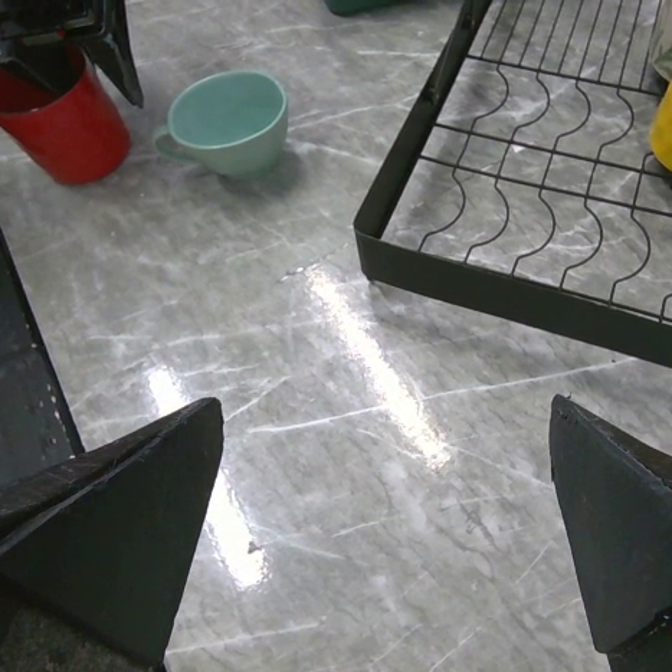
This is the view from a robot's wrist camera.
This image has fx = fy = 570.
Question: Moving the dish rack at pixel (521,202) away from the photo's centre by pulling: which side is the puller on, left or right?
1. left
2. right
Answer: 2. right

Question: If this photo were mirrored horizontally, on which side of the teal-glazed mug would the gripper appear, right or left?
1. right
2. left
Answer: 2. left

